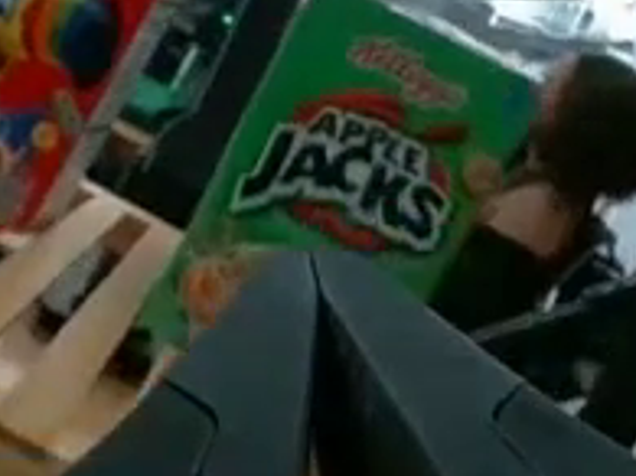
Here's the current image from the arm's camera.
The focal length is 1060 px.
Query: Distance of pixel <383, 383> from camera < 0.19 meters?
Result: Yep
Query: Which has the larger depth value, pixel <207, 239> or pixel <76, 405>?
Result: Pixel <207, 239>
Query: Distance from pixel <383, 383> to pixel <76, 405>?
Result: 0.192 meters
